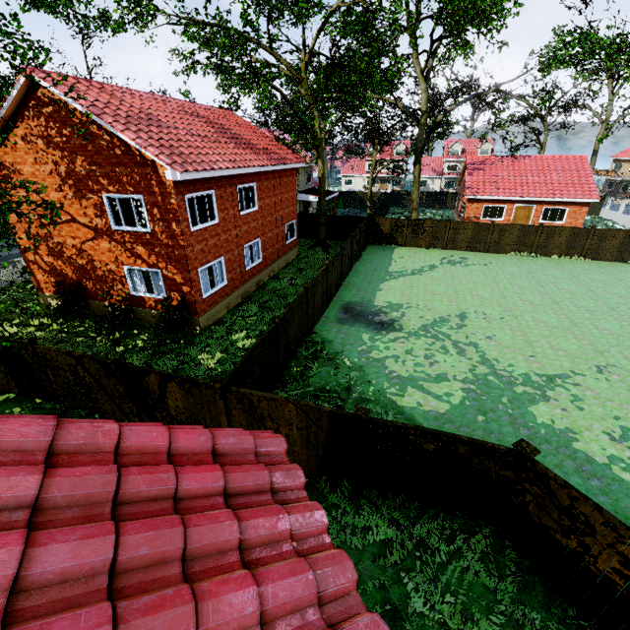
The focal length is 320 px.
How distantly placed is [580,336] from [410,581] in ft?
44.5

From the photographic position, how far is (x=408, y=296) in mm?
18000

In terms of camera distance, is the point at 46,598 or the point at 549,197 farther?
the point at 549,197

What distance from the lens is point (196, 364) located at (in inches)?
481

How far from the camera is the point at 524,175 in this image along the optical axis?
29844 millimetres

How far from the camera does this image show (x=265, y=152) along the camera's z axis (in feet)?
60.7

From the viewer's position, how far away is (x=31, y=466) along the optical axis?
8.09 feet

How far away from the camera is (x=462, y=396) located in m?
10.6

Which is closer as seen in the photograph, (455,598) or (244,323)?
(455,598)

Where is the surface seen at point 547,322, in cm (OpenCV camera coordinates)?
(1125, 36, 1523)

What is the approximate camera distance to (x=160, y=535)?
2.44 metres

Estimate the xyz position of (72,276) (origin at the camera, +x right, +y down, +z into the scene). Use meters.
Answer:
(-11.86, -1.90, 15.40)

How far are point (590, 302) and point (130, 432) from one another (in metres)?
22.0

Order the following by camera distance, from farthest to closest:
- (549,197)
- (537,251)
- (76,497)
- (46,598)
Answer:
(549,197), (537,251), (76,497), (46,598)

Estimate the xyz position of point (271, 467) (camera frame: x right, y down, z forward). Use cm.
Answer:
(-52, 182, 376)

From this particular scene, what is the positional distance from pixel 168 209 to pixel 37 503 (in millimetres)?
11766

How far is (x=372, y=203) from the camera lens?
44.0 metres

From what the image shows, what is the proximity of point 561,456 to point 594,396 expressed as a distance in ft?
11.8

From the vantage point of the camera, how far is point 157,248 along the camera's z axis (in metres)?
13.1

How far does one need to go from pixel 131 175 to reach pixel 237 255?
5.86 meters

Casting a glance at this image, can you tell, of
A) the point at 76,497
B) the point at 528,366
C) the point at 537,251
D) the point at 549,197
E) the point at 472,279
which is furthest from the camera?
the point at 549,197

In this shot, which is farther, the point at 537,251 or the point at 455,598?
the point at 537,251

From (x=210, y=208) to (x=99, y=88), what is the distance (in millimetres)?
6222
